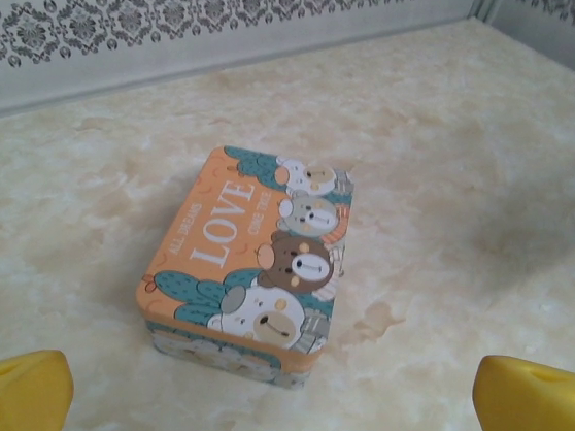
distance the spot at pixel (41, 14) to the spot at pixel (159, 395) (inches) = 18
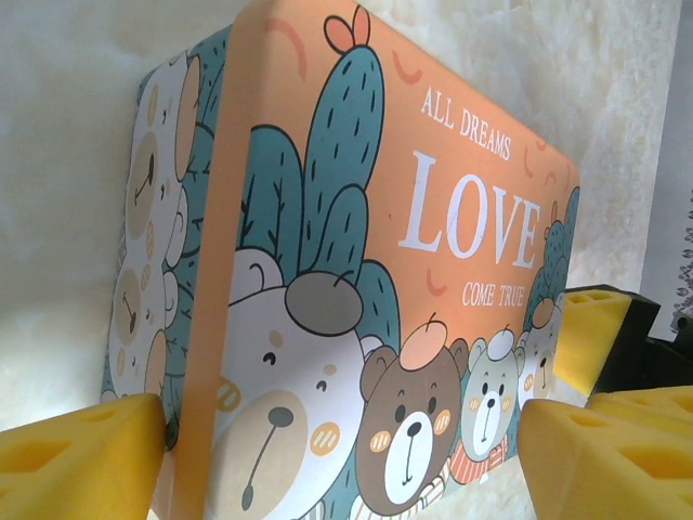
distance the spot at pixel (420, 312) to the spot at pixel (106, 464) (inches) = 3
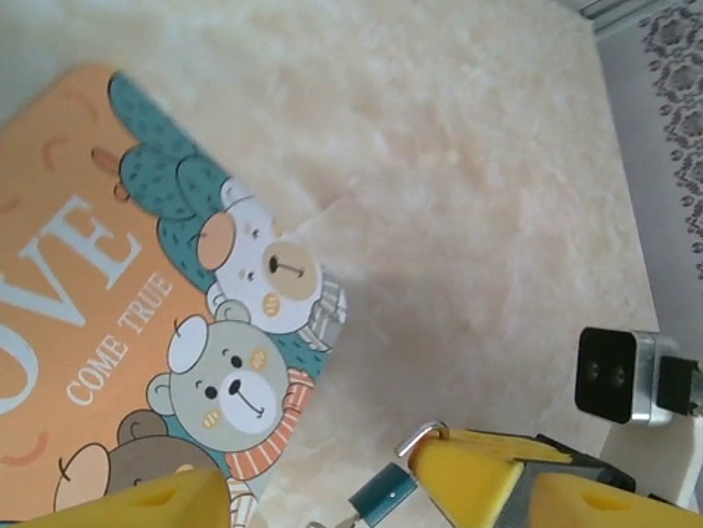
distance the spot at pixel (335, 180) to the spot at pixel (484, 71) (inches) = 9
